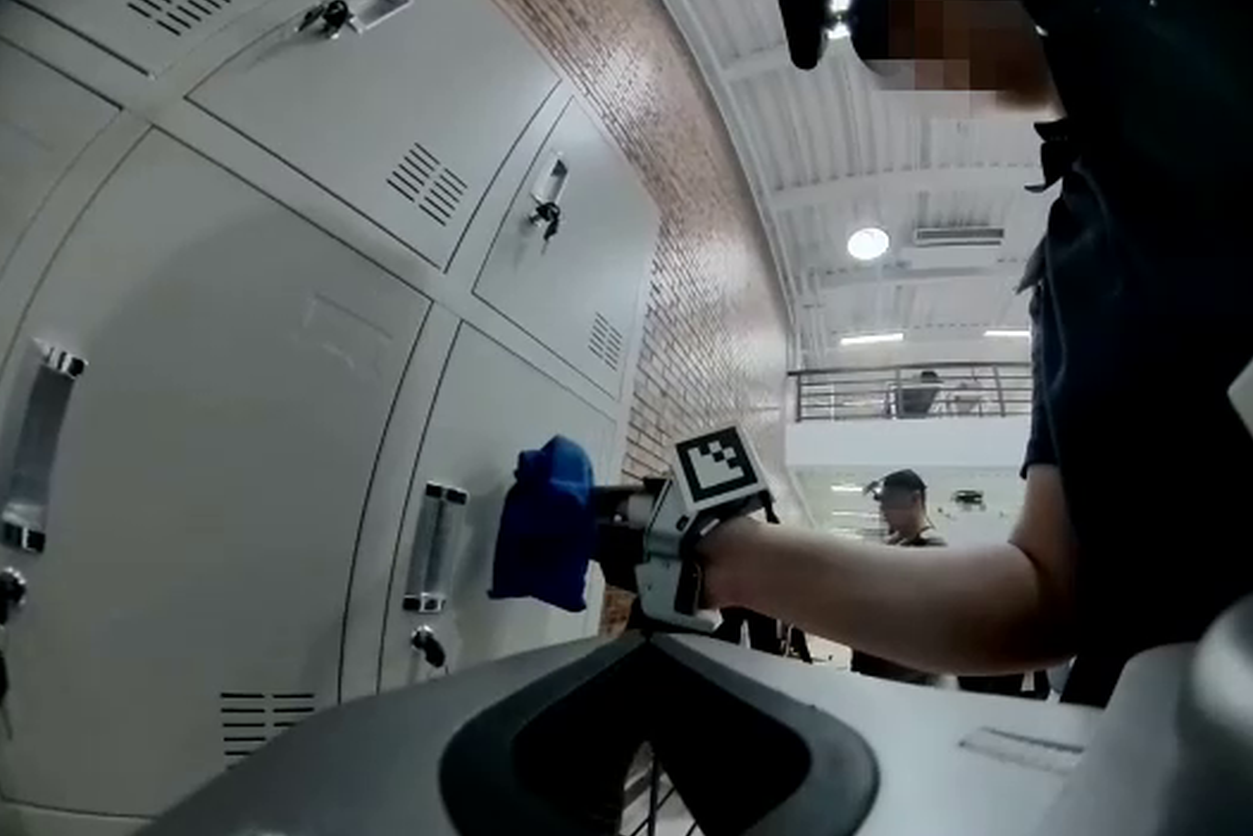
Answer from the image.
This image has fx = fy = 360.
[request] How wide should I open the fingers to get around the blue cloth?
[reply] The blue cloth is roughly 7.7 centimetres across.
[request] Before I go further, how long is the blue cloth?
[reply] In the real world, the longest dimension of the blue cloth is about 14.4 centimetres.
